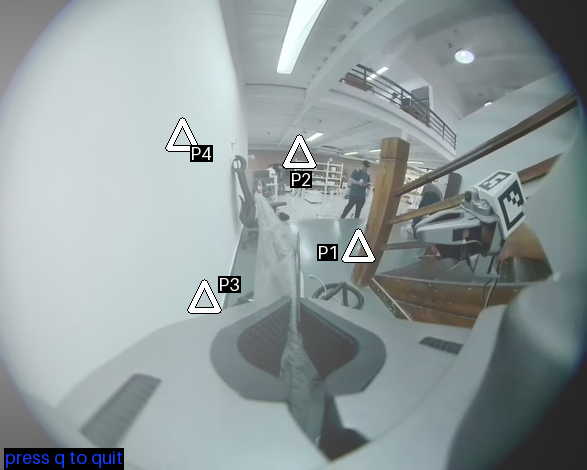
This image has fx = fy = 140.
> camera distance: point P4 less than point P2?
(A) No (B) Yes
(B) Yes
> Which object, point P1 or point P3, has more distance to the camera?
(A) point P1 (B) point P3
(A) point P1
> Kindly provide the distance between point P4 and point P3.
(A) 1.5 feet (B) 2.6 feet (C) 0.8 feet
(B) 2.6 feet
